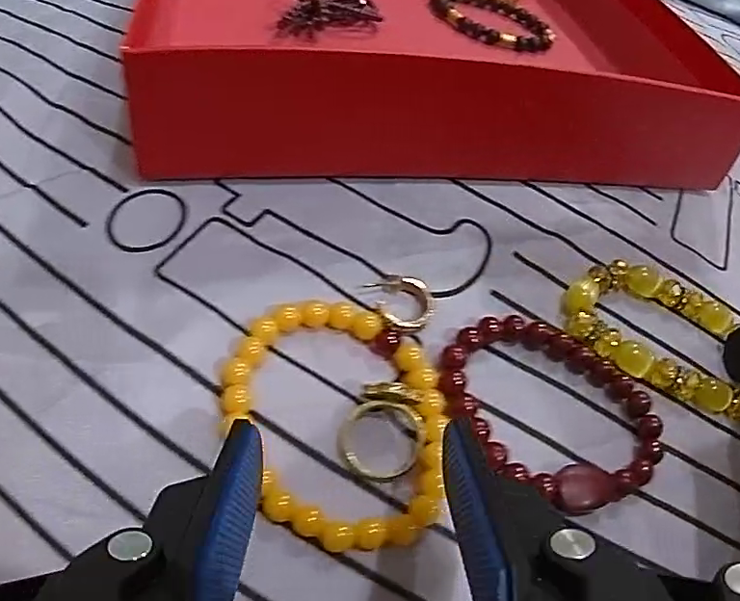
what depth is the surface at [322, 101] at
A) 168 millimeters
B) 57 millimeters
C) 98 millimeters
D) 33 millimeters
A)
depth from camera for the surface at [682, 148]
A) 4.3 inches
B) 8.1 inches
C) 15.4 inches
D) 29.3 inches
B)
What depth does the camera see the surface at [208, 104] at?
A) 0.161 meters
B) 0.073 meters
A)
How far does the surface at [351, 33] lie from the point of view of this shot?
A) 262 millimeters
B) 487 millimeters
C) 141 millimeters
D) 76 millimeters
A)
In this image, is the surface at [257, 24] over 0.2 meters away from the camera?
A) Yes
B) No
A)
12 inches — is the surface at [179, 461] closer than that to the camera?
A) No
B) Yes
B)
